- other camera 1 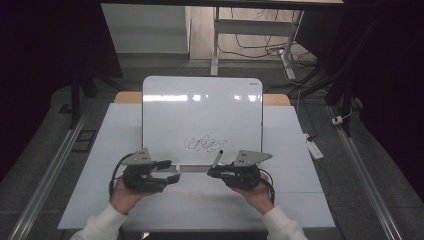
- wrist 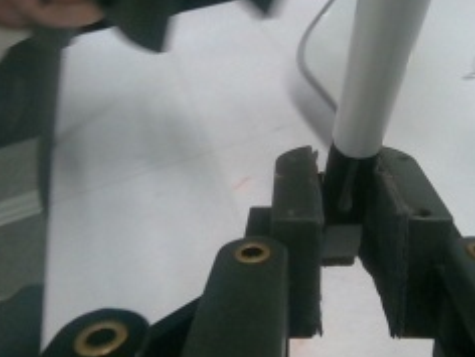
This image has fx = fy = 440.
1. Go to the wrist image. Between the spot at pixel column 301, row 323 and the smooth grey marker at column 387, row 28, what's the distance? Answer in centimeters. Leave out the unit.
5.1
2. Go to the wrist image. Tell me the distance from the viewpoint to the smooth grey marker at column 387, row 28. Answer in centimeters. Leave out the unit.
6.1
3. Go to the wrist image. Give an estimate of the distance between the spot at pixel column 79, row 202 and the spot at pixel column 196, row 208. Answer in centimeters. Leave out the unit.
8.0
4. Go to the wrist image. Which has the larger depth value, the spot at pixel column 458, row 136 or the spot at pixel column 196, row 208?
spot at pixel column 196, row 208
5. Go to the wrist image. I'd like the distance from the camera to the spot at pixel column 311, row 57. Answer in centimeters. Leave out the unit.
30.6
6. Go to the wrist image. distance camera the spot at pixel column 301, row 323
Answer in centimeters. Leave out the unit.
7.7
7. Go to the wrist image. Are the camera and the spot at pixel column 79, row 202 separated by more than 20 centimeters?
Yes.
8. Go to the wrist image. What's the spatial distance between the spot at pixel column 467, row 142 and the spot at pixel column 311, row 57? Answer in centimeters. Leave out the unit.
14.5
